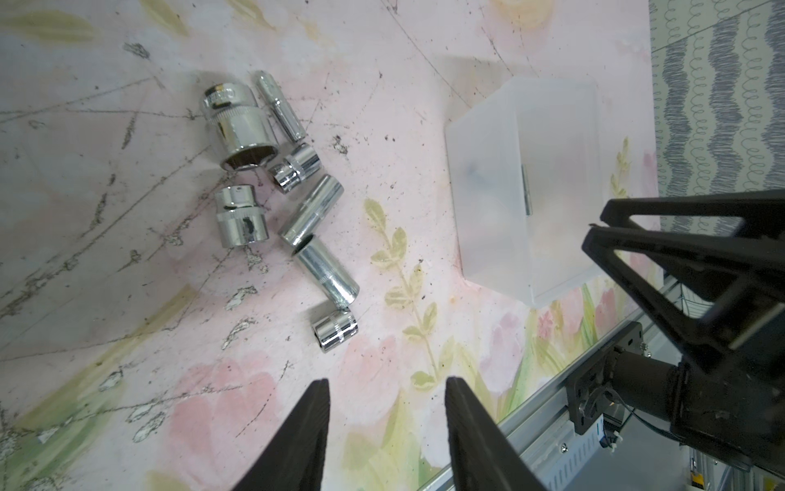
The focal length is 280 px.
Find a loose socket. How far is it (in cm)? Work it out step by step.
Location: (311, 210)
Edge pixels: (286, 243), (336, 179)
Apparent size = sqrt((336 - 286)^2 + (243 - 179)^2) = 81 px
Real size ≈ 4.8 cm
Depth = focal length * real size / apparent size = 280 * 4.8 / 81 = 16.6 cm
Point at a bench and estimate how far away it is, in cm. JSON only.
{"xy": [106, 275], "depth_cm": 13.4}
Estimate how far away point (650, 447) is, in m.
0.456
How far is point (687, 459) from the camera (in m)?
0.546
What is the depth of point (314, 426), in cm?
7.8
